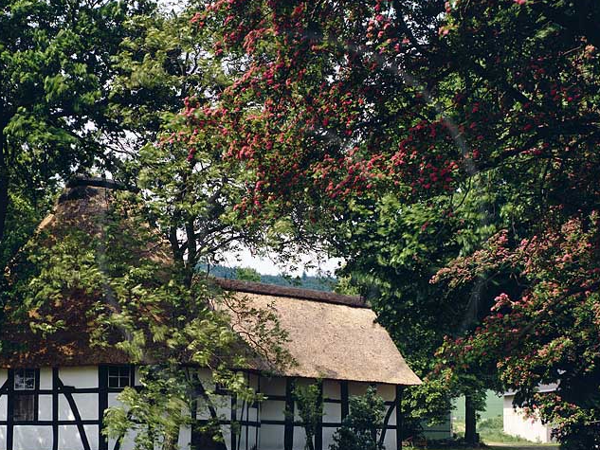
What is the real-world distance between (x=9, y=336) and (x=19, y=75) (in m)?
8.69

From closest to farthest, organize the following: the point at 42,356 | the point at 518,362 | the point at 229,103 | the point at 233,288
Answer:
the point at 229,103 → the point at 518,362 → the point at 42,356 → the point at 233,288

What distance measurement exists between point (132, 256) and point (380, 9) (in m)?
15.0

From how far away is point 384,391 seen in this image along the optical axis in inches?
1376

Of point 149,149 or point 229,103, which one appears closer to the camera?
point 229,103

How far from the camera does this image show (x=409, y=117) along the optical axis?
1111cm

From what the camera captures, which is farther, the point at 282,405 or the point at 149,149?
the point at 282,405

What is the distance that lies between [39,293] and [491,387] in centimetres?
3174

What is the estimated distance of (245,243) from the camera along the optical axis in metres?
24.5

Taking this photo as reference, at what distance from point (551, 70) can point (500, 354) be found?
4.45 meters

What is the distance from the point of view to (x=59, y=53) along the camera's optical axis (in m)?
22.4

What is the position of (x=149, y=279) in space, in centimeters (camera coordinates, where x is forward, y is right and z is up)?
(2354, -396, -142)

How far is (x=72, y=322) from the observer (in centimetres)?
2696

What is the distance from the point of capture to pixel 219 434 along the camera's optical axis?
85.7 ft

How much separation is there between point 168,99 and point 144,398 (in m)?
7.95

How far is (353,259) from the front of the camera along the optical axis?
27.4 meters

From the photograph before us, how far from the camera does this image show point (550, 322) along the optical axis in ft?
51.8

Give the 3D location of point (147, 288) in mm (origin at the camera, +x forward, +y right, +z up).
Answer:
(23646, -4029, -1677)

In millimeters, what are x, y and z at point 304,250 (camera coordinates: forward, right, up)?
(24646, 127, -702)

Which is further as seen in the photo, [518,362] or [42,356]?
[42,356]

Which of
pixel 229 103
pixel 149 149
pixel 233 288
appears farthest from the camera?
pixel 233 288

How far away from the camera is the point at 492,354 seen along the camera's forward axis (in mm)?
13512

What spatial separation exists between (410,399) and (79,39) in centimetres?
3009
